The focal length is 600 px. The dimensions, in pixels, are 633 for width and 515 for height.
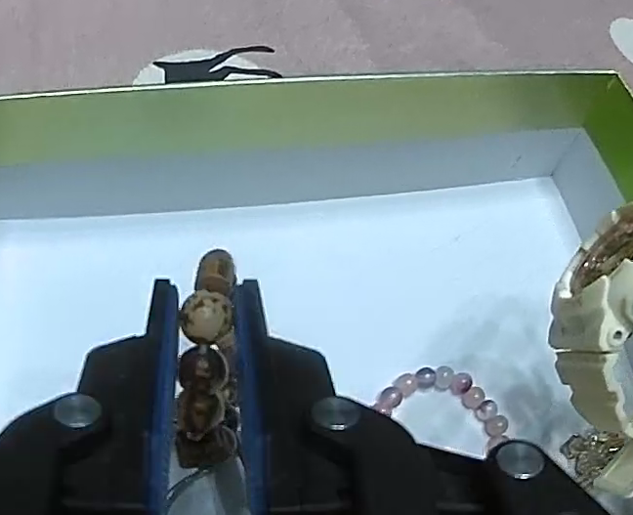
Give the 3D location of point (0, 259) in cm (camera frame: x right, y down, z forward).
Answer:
(-12.4, 0.4, 21.4)

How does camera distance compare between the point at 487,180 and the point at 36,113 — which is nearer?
the point at 36,113

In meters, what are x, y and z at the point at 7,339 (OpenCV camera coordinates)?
(-0.112, 0.034, 0.201)

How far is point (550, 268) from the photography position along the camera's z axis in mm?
263

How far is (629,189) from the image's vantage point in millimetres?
235

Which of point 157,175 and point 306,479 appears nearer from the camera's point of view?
point 306,479

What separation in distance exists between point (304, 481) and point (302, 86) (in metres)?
0.15

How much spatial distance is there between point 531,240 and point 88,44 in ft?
0.80

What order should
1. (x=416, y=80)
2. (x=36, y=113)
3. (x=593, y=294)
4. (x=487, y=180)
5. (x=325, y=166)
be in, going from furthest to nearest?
(x=487, y=180), (x=325, y=166), (x=416, y=80), (x=36, y=113), (x=593, y=294)

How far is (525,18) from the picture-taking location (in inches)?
14.36

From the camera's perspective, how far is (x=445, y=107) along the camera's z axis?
22.1 cm

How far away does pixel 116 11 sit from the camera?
0.987 feet

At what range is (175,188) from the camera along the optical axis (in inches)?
8.88

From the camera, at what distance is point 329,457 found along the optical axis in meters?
0.08

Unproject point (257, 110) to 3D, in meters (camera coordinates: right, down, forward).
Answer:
(-0.020, -0.050, 0.199)

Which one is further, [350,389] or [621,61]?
[621,61]

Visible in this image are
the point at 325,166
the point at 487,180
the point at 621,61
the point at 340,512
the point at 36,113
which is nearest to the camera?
the point at 340,512

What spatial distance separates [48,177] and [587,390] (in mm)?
190

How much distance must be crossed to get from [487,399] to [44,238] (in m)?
0.19

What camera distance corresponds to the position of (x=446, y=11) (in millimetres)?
352

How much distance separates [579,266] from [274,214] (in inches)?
5.33

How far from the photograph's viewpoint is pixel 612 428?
142mm

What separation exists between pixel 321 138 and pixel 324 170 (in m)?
0.02
